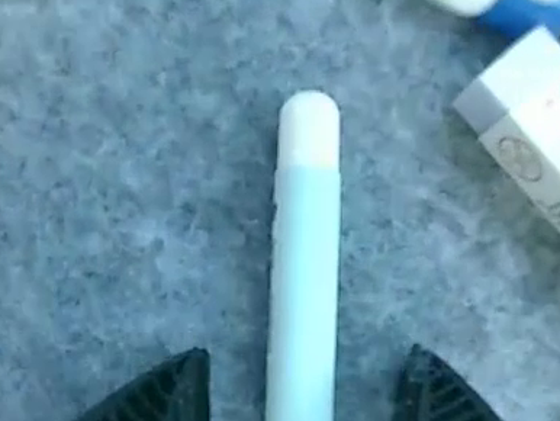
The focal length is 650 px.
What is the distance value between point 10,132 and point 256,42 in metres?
0.05

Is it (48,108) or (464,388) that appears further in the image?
(48,108)

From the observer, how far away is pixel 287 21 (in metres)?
0.14

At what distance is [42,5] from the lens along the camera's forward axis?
0.454ft

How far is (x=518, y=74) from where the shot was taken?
0.13m

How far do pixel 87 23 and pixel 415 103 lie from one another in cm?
7.1

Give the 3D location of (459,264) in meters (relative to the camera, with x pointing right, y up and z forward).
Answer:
(0.036, -0.011, 0.134)

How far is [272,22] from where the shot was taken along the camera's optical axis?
0.460 feet

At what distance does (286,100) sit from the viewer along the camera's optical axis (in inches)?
5.43

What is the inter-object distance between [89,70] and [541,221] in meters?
0.10

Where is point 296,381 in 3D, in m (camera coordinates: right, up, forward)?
(0.003, -0.032, 0.120)

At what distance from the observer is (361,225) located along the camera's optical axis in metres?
0.14

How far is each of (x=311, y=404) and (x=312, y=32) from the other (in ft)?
0.25

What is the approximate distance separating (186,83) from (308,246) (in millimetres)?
44

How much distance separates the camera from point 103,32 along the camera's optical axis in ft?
0.45

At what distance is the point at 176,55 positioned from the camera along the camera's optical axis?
13.8cm

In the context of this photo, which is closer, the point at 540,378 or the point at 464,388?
the point at 464,388

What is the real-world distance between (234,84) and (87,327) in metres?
0.06

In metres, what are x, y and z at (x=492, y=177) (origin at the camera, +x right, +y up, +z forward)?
(0.044, 0.007, 0.137)

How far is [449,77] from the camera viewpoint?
0.14 m

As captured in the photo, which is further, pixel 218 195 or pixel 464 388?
pixel 218 195
